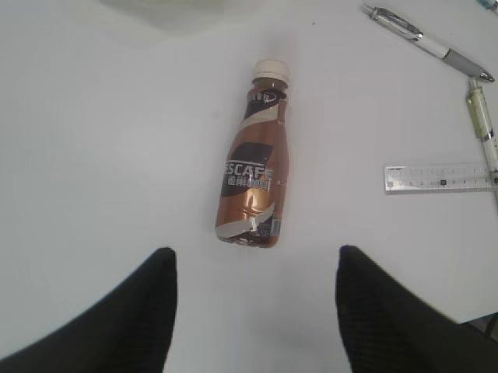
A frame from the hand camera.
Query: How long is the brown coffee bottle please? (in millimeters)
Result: approximately 162 mm
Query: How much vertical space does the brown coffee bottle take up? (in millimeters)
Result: approximately 58 mm
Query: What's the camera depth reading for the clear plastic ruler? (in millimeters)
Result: approximately 377 mm
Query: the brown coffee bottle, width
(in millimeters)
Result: approximately 50 mm
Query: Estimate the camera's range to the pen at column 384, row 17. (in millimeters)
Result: approximately 376 mm
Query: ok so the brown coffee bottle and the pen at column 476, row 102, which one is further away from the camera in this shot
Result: the pen
